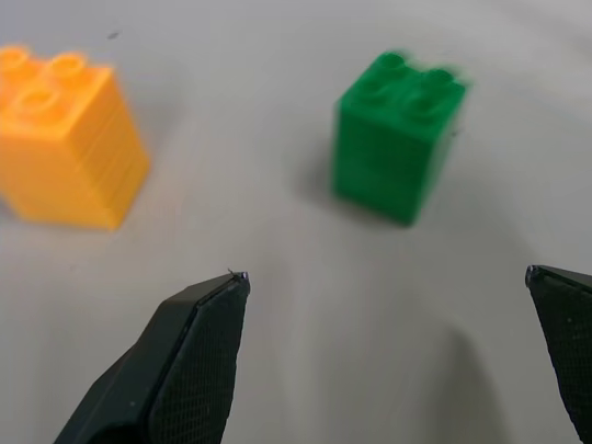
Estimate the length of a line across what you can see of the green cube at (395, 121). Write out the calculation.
Physical span: about 4.8 cm
Endpoints: (359, 205), (419, 67)
Apparent span = sqrt((419 - 359)^2 + (205 - 67)^2) = 150 px
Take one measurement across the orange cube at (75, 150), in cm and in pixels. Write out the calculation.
Physical span: about 5.2 cm
Endpoints: (75, 53), (75, 225)
Apparent span = 225 - 53 = 172 px
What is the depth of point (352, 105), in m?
0.125
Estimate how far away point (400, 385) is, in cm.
11.8
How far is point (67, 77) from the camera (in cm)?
12.0
